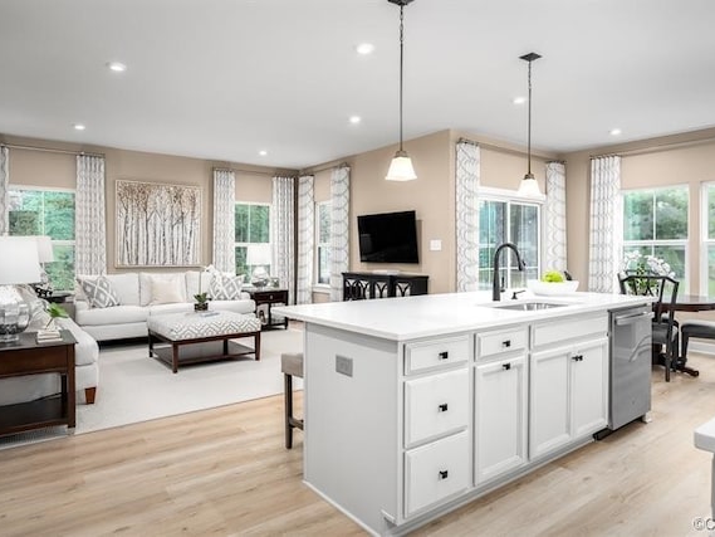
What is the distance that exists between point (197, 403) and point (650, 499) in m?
3.12

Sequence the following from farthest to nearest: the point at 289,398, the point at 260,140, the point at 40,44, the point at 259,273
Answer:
1. the point at 259,273
2. the point at 260,140
3. the point at 40,44
4. the point at 289,398

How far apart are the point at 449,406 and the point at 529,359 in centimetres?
64

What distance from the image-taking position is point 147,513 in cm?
231

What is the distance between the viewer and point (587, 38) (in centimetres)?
342

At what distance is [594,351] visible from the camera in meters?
2.97

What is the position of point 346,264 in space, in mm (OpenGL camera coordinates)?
(-175, 60, -7747)

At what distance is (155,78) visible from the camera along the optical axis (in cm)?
431

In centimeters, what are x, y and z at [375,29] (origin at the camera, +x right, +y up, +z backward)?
(12, 161, -334)

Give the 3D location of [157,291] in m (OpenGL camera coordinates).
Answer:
(-2.75, -0.31, -6.85)

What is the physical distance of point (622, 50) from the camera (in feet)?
11.9

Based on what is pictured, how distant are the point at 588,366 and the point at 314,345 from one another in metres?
1.66

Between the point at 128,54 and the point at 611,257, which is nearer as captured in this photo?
the point at 128,54

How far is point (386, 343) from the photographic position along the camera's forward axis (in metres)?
2.04

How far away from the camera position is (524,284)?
277 inches

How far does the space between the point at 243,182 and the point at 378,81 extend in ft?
15.3

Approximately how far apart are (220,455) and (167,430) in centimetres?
64

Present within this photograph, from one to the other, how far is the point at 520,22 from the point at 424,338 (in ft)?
7.70

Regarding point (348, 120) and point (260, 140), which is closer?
point (348, 120)

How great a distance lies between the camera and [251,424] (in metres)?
3.47

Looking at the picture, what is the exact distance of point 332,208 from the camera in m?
7.86

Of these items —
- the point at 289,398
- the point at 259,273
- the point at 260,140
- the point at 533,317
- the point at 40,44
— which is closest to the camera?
the point at 533,317

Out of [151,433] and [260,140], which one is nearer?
[151,433]
